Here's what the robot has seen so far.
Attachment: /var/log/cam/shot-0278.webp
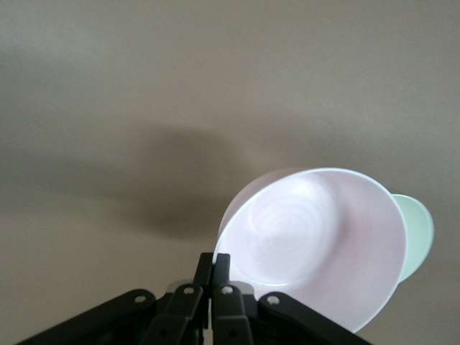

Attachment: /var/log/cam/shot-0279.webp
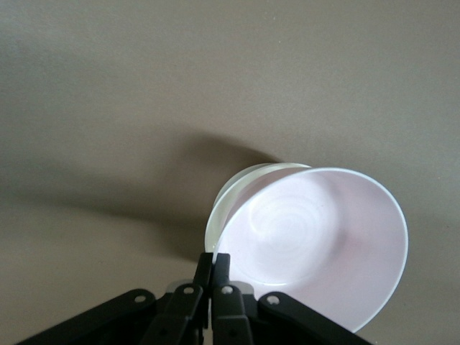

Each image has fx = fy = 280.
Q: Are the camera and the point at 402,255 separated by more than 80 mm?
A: Yes.
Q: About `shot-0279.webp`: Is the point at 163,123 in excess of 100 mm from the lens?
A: Yes.
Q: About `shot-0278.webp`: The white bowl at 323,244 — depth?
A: The depth is 215 mm.
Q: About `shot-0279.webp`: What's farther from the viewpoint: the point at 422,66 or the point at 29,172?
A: The point at 422,66 is further away.
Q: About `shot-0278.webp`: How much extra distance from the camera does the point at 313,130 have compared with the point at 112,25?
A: Approximately 50 mm.
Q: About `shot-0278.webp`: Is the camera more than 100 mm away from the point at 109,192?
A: Yes.
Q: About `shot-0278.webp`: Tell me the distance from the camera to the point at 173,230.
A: I'd estimate 300 mm.
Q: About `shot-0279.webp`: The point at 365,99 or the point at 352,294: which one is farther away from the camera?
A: The point at 365,99.
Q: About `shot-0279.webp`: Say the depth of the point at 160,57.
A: I'd say 207 mm.
